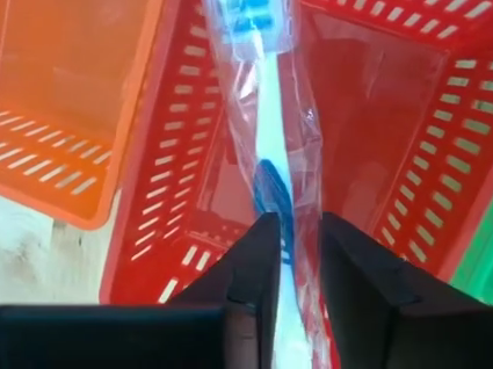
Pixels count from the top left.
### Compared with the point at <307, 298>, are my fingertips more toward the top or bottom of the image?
The fingertips are closer to the top edge than the point at <307, 298>.

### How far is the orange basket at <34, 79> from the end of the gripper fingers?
I'd put it at 157 mm.

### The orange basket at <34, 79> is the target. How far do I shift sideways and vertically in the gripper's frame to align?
Move 125 mm left and 32 mm up.

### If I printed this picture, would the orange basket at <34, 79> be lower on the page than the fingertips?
No.

